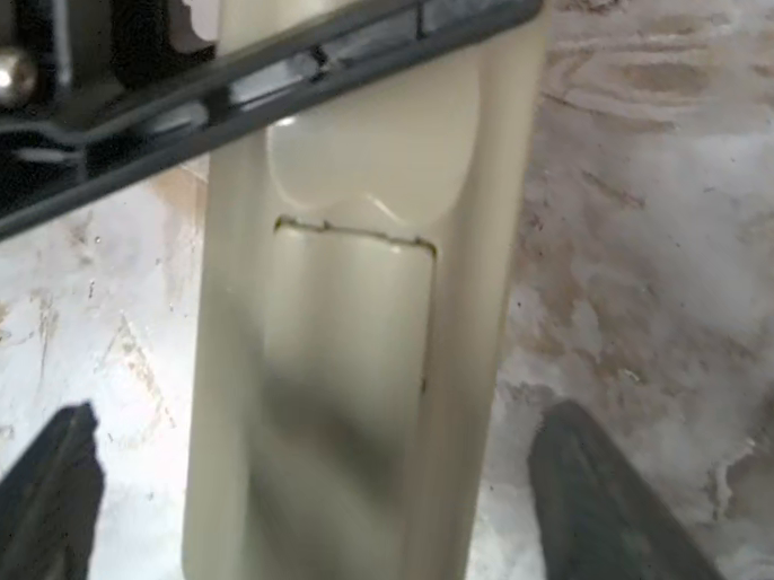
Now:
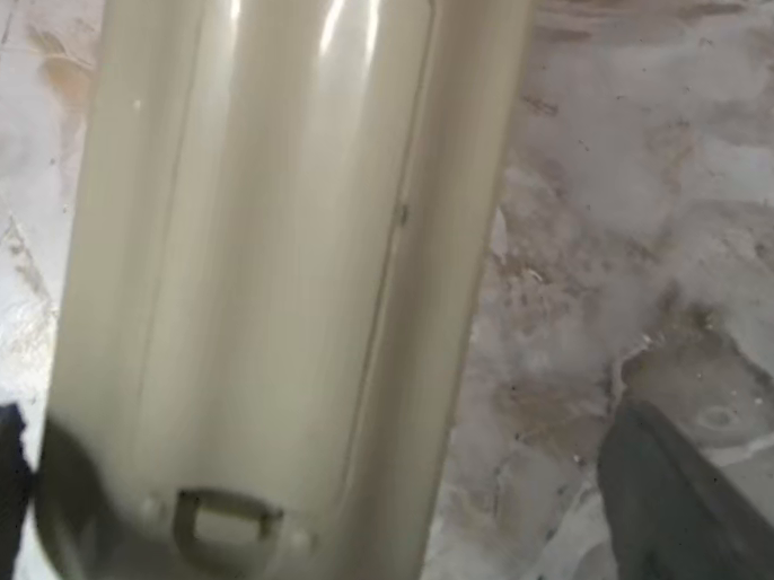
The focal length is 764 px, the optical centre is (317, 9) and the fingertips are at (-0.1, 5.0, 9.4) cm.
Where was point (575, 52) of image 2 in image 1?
[659, 143]
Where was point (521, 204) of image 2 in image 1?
[614, 302]
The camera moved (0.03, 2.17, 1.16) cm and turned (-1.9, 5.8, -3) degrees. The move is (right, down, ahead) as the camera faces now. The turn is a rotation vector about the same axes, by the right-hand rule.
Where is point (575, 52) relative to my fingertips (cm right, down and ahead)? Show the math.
Same point in image 1: (659, 143)
Lens distortion: small, but non-square pixels can throw off triangulation
Estimated depth ≈ 22.2 cm
Right of the camera = (x - centre x) * depth / focal length = (575 - 317) * 22.2 / 764 = 7.5 cm
Down from the camera = (y - centre y) * depth / focal length = (52 - 9) * 22.2 / 764 = 1.2 cm
Offset = (right, down, depth) - fingertips = (7.5, 1.2, 22.2) - (-0.1, 5.0, 9.4) = (7.6, -3.8, 12.8) cm
If I closed now, would that point be between the fingertips? no
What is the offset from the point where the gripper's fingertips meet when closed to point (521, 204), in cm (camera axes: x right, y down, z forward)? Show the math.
Same point in image 1: (614, 302)
Lens distortion: small, but non-square pixels can throw off triangulation
Estimated depth ≈ 20.8 cm
Right of the camera ≈ 5.6 cm
Down from the camera ≈ 5.0 cm
Offset = (right, down, depth) - fingertips = (5.6, 5.0, 20.8) - (-0.1, 5.0, 9.4) = (5.7, 0.0, 11.4) cm
If I closed now, would that point be between the fingertips? no
